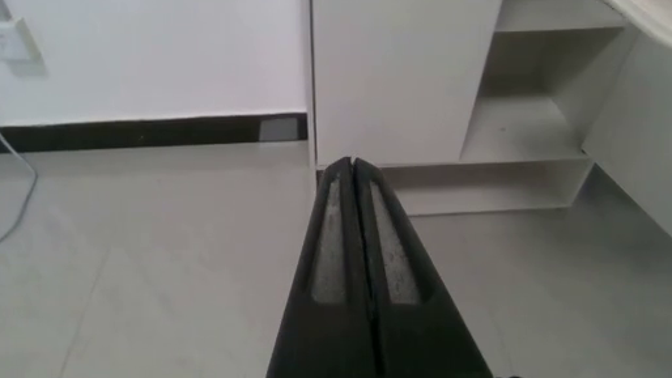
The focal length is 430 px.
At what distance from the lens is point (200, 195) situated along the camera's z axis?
79.1 centimetres

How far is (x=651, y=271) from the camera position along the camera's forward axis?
0.720 metres

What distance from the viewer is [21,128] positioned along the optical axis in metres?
0.819

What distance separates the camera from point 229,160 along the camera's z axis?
0.860 metres

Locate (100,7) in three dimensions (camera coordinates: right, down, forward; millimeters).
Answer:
(-400, -307, 699)

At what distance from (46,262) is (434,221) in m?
0.662

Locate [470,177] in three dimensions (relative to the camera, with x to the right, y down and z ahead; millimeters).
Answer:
(250, -22, 820)

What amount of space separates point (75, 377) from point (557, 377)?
2.125ft

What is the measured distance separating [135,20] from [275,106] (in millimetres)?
292

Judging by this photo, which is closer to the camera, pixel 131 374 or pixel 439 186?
pixel 131 374

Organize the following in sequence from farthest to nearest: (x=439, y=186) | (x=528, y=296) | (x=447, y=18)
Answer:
(x=439, y=186) → (x=528, y=296) → (x=447, y=18)

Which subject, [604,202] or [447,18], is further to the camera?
[604,202]

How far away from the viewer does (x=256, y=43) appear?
30.34 inches

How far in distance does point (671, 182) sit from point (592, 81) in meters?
0.195

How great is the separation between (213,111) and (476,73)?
51.5cm

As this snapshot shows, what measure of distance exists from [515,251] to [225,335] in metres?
0.491

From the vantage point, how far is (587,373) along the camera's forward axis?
58.7 centimetres

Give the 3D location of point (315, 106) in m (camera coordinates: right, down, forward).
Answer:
(-0.030, -0.112, 0.584)

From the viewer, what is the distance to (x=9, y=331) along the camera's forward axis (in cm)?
58.7

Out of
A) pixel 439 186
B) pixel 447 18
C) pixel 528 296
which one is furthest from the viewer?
pixel 439 186

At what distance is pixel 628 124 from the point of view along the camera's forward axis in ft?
2.036

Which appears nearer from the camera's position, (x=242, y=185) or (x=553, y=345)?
(x=553, y=345)

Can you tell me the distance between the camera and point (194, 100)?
0.831m
